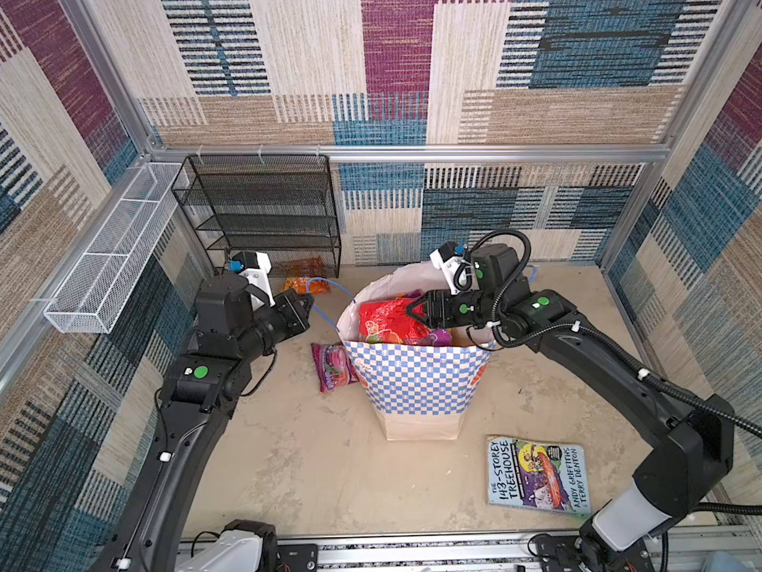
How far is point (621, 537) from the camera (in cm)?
61.5
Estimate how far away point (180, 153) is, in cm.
94.4
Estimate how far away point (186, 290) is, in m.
1.14
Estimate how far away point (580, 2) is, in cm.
76.5
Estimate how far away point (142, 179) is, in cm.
90.7
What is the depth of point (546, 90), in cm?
88.9
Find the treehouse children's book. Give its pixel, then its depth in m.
(522, 472), 0.831 m
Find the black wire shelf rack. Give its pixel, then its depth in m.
(283, 207), 1.117 m
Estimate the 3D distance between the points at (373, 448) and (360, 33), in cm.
83.8
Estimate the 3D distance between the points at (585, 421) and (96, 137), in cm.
118.3
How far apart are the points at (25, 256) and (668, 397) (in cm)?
91.9
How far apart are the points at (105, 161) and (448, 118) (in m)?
0.72
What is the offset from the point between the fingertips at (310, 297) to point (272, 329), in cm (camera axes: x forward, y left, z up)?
-12.0, 3.0, -5.0
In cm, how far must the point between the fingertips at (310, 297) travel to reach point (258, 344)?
16.5
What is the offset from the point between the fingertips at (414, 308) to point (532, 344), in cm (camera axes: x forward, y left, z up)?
-20.1, -15.7, -4.9
